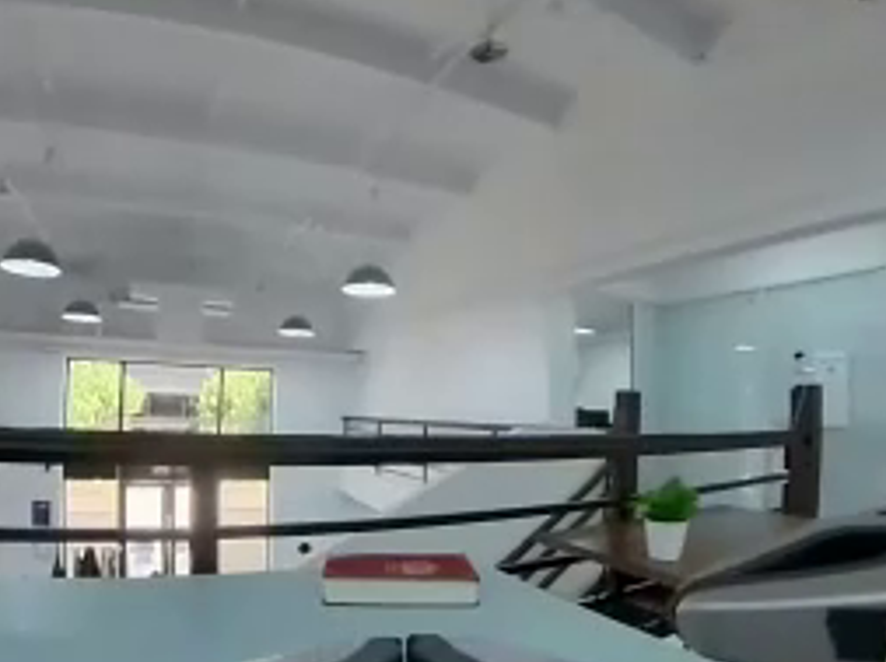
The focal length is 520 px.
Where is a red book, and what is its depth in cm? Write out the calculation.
Pixel: (404, 579)
Endpoints: (323, 577), (478, 577)
Span in pixels = 478 - 323 = 155 px
Actual span ~ 28.1 cm
Distance = focal length * actual span / span in pixels = 520 * 28.1 / 155 = 94.3 cm
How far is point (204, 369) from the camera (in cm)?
679.0
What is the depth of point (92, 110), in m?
4.15
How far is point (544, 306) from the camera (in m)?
5.15
